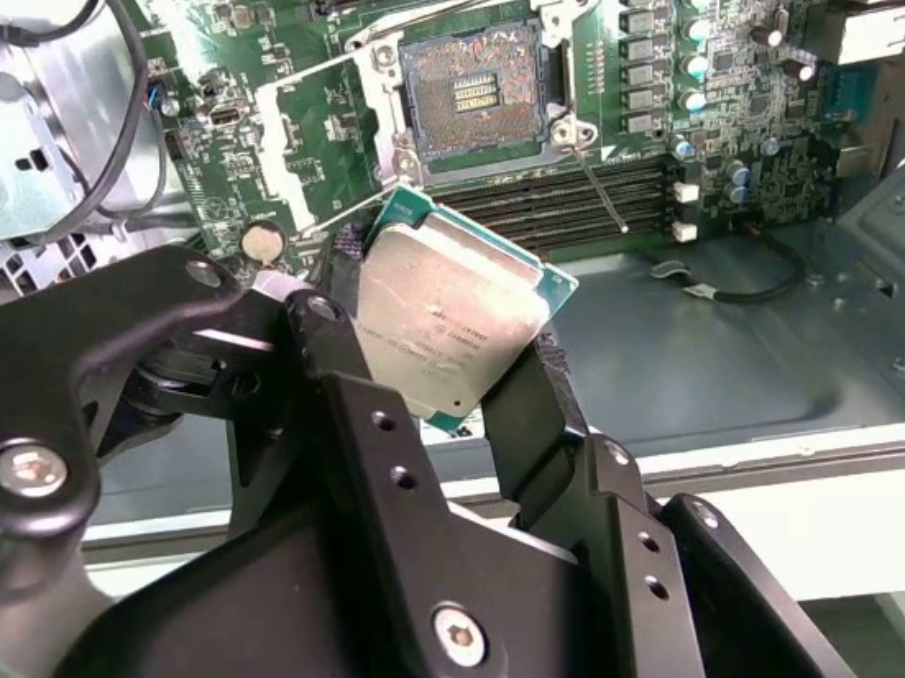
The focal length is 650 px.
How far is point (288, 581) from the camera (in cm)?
6.8
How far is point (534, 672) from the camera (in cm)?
7.3
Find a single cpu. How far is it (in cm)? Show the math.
Location: (445, 314)
Edge pixels: (363, 256), (513, 359)
Apparent size = √((513 - 363)² + (359 - 256)²) = 182 px
Real size ≈ 4.3 cm
Depth = focal length × real size / apparent size = 650 × 4.3 / 182 = 15.4 cm
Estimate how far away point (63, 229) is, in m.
0.245
